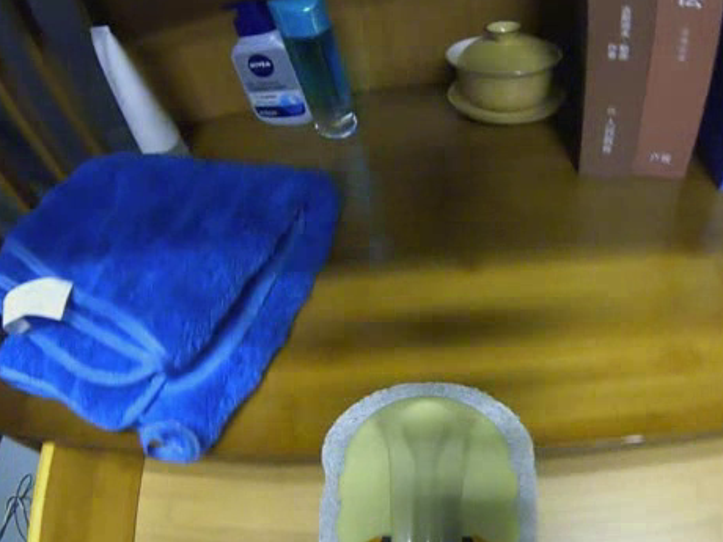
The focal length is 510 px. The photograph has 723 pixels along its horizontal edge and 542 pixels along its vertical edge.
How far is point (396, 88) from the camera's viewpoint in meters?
0.44

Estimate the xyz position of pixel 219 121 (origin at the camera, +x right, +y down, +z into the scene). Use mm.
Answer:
(-141, -169, 473)

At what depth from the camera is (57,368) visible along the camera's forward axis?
0.827 feet

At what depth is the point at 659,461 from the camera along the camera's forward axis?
0.27 meters

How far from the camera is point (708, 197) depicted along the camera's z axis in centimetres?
27.8

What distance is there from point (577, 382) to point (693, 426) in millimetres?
61

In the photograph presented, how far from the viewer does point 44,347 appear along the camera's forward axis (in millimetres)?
247

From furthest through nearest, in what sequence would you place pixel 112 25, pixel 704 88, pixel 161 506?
1. pixel 112 25
2. pixel 161 506
3. pixel 704 88

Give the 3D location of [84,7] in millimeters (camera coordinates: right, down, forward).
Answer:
(-249, -271, 341)

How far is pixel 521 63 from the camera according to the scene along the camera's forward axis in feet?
1.02

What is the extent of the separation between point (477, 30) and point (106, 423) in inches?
16.30

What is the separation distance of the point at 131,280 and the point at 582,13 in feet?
0.93

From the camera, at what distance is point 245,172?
28.7 cm

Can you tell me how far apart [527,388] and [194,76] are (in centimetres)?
42.1

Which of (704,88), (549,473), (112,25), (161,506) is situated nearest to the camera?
(704,88)

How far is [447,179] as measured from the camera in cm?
33.5

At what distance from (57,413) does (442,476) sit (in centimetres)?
25.0

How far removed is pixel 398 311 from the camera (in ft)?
0.88

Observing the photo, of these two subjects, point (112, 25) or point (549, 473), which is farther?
point (112, 25)

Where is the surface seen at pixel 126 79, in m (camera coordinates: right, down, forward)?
(-0.190, -0.178, 0.354)

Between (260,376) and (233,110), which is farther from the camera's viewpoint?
(233,110)

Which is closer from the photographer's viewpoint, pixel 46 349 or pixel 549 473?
pixel 46 349

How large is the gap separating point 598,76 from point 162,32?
1.194 ft
